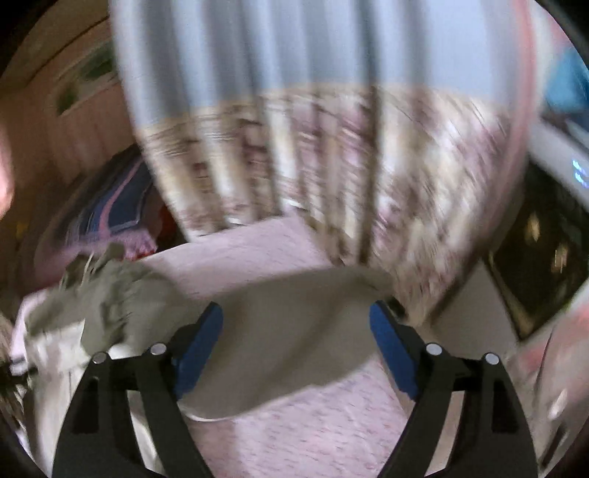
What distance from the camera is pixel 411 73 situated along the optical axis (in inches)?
10.23

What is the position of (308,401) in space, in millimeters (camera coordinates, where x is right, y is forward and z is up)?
(15, 206, -178)

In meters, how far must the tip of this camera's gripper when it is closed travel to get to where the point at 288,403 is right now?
0.164

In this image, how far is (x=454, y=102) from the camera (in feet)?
0.980

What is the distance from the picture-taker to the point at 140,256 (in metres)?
1.165

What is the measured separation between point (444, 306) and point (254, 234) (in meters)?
0.874

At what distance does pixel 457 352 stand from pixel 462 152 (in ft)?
2.607

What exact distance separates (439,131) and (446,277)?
1.316 feet

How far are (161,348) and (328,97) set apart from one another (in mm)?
391

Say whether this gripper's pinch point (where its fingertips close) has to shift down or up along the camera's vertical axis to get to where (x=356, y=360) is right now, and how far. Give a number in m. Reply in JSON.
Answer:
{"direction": "down", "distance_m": 0.100}

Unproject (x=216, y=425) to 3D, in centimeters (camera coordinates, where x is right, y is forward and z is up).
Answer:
(-9.1, 18.5, -21.2)

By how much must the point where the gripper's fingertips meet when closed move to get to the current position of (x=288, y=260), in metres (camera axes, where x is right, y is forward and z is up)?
(-0.012, 0.234, 0.006)

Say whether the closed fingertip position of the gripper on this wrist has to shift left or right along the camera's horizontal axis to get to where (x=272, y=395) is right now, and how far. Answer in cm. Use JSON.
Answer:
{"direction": "left", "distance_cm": 2.5}

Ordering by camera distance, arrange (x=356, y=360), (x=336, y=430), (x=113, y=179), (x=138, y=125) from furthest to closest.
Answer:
(x=113, y=179) > (x=138, y=125) > (x=356, y=360) > (x=336, y=430)

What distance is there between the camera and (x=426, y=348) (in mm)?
71

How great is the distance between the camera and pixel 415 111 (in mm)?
304

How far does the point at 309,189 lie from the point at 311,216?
0.210 feet

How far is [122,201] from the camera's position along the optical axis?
106.8cm

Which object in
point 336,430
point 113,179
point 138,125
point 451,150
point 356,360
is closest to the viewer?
point 336,430

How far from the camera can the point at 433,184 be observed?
0.454m

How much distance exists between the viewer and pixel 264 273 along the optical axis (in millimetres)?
348

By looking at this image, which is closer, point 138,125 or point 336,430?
point 336,430

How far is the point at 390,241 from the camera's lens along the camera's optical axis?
1.574 feet

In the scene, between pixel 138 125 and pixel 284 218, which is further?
pixel 284 218

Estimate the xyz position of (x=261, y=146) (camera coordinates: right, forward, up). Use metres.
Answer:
(-0.059, 0.372, 0.167)

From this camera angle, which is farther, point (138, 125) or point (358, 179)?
point (358, 179)

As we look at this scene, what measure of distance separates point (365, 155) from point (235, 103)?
0.806 feet
